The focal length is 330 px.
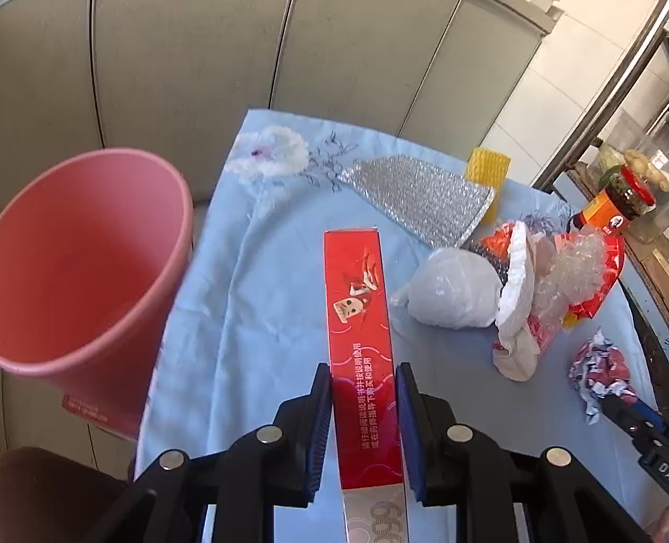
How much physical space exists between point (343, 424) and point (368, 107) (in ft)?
2.735

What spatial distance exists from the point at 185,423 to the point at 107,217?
26.2cm

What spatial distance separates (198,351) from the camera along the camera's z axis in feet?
0.568

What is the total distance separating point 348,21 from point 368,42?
0.252ft

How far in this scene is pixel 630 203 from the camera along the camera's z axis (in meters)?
0.270

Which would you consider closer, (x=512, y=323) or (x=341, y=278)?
(x=341, y=278)

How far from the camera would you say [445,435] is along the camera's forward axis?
0.070 meters

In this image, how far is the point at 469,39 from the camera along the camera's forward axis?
0.656 meters

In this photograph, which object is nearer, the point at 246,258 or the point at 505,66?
the point at 246,258

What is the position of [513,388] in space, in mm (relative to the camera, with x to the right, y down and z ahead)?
(138, 90, 214)

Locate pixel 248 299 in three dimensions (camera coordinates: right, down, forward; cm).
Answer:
(-5.6, 1.7, 20.8)

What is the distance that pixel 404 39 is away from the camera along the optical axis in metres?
0.627

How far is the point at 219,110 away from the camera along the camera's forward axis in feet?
2.088

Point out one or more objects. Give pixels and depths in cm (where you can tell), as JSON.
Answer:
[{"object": "long red carton", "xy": [360, 335], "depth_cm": 12.2}, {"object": "silver bubble sheet", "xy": [421, 197], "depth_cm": 29.3}, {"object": "white plastic bag", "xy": [452, 287], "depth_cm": 19.3}, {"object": "pink bin", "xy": [76, 272]}, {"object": "blue tablecloth", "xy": [240, 314], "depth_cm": 19.9}]

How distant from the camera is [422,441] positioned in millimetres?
71

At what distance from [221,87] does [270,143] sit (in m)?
0.437

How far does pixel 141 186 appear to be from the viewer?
26.9cm

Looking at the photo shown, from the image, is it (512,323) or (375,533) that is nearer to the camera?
(375,533)
